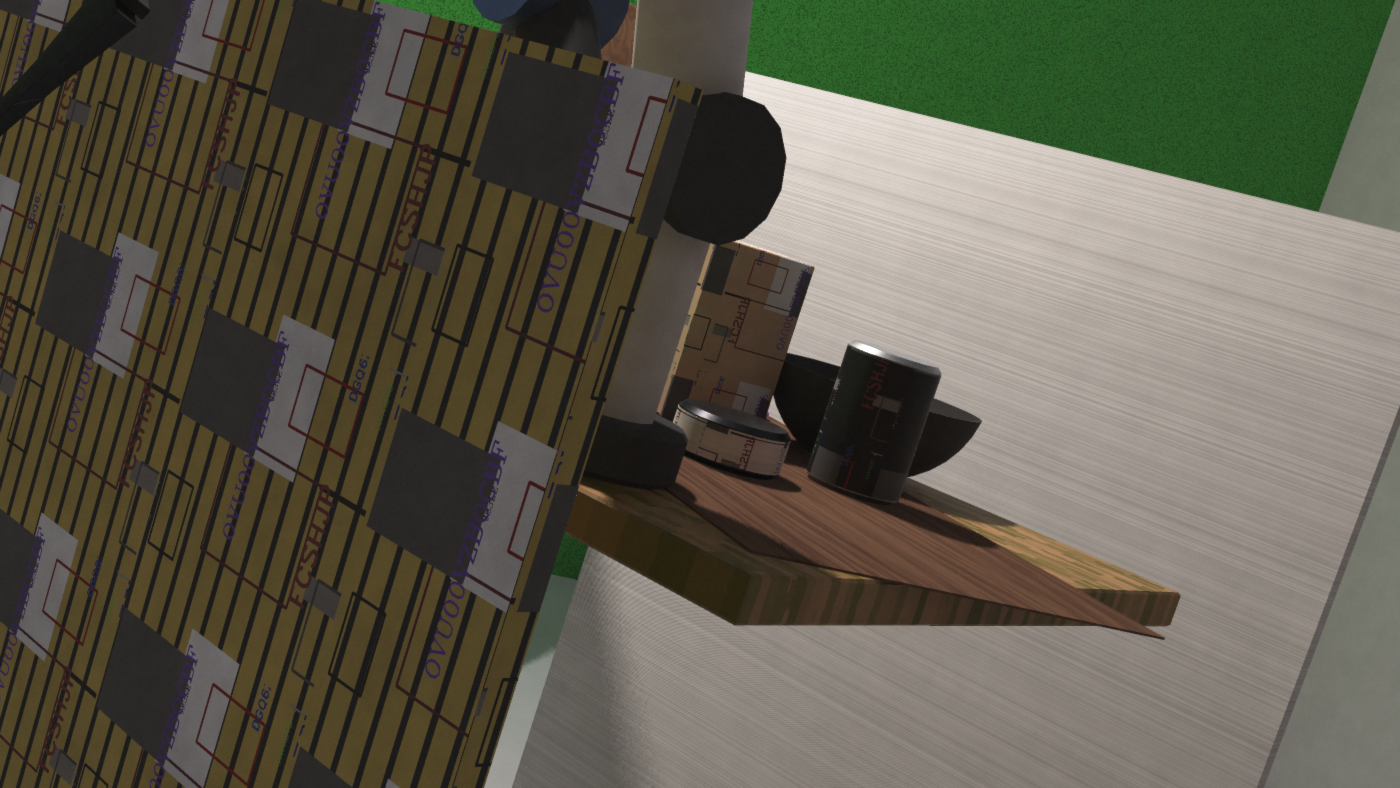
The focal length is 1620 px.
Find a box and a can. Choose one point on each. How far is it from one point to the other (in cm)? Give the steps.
Box: at (737, 329), depth ≈ 131.0 cm
Can: at (873, 423), depth ≈ 119.4 cm
Difference across the image ≈ 12.2 cm
Depth difference = 131.0 − 119.4 = 11.6 cm
Total distance = √(difference across the image² + depth difference²) = √(12.2² + 11.6²) = 16.8 cm
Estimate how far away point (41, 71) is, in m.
0.72
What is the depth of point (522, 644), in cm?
71.4
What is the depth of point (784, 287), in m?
1.32
